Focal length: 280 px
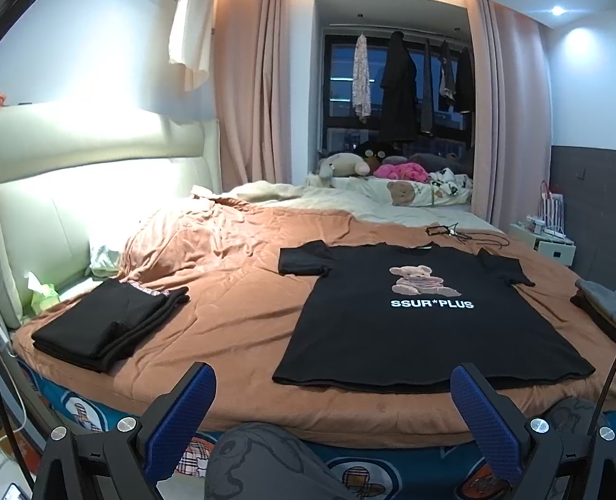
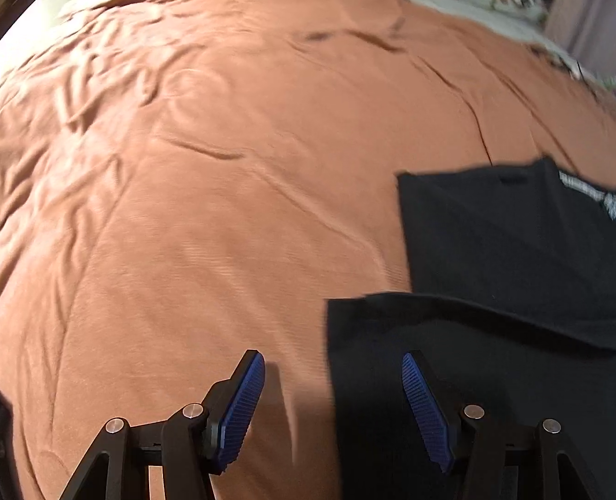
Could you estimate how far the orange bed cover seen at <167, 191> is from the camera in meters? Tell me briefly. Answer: 0.170 meters from the camera.
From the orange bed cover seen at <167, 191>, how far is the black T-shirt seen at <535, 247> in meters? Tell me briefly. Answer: 0.244 meters or so.
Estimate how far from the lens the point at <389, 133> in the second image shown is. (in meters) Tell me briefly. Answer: 0.197 meters.
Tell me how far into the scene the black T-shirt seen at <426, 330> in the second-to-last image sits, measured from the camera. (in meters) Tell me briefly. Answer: Roughly 0.475 meters from the viewpoint.
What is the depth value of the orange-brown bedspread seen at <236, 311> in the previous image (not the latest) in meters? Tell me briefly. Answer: Maybe 0.563 meters.
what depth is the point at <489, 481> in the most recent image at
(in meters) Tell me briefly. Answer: Estimated at 0.037 meters.
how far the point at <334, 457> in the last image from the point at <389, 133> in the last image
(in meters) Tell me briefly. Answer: Around 0.210 meters.
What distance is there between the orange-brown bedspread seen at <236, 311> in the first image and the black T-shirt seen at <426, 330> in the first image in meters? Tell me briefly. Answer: Best guess: 0.375 meters.
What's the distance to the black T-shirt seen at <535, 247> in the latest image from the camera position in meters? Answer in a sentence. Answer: The depth is 0.142 meters.
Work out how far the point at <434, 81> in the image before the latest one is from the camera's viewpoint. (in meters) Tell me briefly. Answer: Approximately 1.998 meters.
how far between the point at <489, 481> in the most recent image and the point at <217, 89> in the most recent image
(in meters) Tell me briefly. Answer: Somewhere around 0.303 meters.
